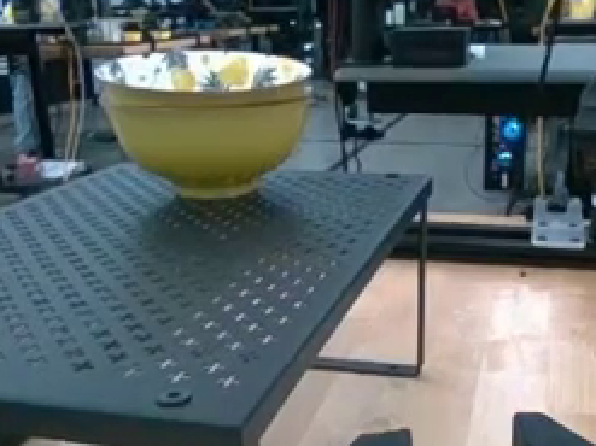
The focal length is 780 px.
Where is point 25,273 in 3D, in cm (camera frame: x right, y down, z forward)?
(-10.9, 2.1, 32.7)

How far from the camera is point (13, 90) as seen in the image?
3894 mm

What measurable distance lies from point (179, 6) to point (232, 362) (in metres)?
4.403

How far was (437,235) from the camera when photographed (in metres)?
0.769

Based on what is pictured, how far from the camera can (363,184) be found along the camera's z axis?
47.2 cm

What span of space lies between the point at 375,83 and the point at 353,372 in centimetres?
70.1

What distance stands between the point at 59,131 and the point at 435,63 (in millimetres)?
3581

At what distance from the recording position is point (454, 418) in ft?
1.491

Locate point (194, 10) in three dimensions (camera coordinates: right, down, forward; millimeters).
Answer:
(-543, -1136, 4442)

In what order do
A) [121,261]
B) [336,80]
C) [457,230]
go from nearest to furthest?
1. [121,261]
2. [457,230]
3. [336,80]

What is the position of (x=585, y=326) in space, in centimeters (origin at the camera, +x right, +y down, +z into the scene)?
(21.8, 7.8, 57.0)

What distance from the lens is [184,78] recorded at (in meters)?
0.498

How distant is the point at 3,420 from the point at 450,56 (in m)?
1.015

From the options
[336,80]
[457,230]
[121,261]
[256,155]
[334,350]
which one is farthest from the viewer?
[336,80]

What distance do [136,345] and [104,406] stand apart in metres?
0.040

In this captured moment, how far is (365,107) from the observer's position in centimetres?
119.3

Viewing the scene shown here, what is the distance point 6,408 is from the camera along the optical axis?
225 millimetres

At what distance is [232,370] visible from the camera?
0.772ft

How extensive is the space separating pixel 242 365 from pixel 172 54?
311 millimetres

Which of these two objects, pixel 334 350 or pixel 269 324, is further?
pixel 334 350

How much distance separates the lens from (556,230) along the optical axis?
0.749 meters

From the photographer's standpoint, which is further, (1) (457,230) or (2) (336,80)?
(2) (336,80)

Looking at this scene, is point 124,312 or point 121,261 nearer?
point 124,312
